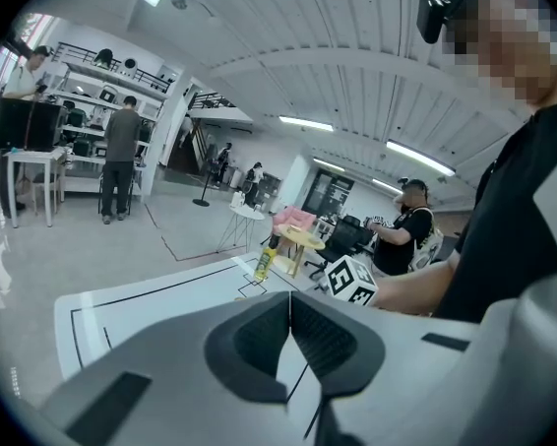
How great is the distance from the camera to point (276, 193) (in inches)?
185.80

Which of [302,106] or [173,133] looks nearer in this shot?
[302,106]

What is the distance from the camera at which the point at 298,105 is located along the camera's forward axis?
2.609 m

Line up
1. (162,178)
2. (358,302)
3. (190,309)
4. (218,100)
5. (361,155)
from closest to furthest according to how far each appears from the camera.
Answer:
(358,302)
(190,309)
(162,178)
(361,155)
(218,100)

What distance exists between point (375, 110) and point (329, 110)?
92.7 centimetres

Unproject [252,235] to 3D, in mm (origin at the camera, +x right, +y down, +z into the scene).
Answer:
(-517, 254, 2921)

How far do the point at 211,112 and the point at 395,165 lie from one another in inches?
255.97

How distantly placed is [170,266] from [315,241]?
160.5cm

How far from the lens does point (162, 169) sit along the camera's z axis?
12.068 ft

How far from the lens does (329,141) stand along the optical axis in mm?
3663

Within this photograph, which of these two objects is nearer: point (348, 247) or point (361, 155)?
point (348, 247)

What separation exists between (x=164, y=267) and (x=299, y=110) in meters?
3.672

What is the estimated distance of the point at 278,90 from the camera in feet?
7.039

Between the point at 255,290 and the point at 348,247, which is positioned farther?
the point at 348,247

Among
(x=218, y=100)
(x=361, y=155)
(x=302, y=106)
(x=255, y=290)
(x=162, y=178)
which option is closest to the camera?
(x=255, y=290)

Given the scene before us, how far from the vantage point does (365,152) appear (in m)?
3.247

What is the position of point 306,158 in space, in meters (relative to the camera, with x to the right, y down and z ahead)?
(0.933, -2.206, 4.719)

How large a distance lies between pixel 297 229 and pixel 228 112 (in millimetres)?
5032

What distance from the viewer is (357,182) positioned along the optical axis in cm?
427.9

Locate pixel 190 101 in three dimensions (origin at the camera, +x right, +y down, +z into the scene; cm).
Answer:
(-448.0, -596.9, 558.6)

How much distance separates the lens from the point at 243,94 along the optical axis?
9.232 feet

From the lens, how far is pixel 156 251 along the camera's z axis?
4.722 ft

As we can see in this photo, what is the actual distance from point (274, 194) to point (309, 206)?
1237 mm
